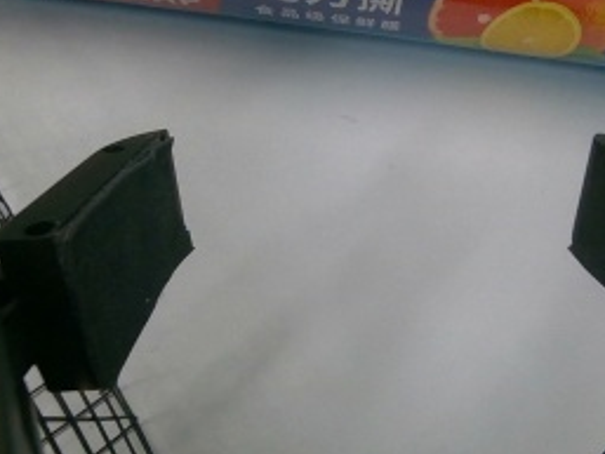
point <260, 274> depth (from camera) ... 0.167 m
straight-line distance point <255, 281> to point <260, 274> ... 0.003 m
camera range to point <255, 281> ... 0.166 m
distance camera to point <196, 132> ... 0.184 m
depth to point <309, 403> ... 0.152 m
